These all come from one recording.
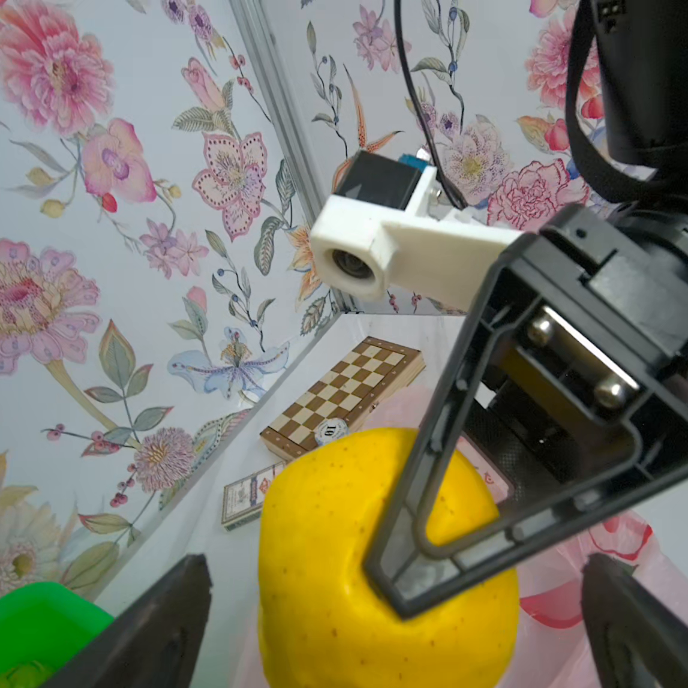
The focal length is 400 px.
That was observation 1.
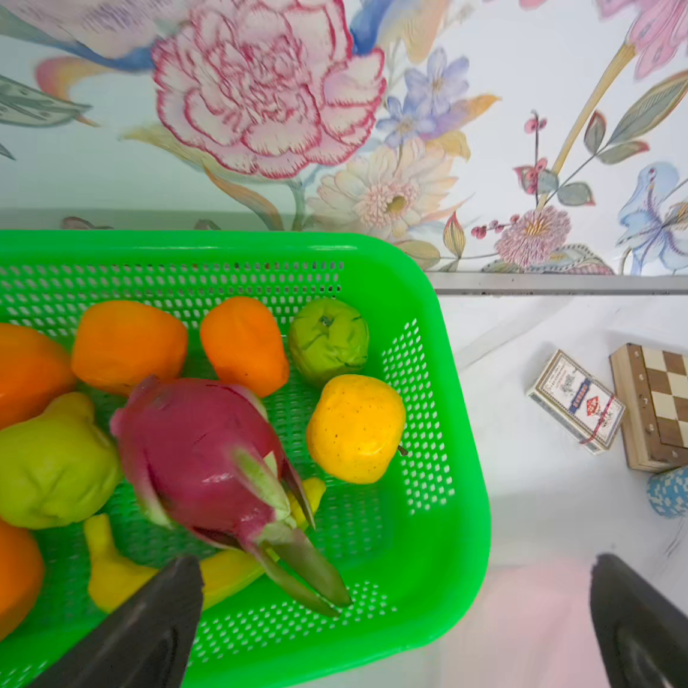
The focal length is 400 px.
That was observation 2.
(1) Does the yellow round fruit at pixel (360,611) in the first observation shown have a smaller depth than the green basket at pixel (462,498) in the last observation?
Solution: Yes
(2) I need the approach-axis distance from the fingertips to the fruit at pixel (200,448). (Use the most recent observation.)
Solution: Approx. 0.129 meters
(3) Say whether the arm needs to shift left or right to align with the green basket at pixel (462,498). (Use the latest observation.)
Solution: Right
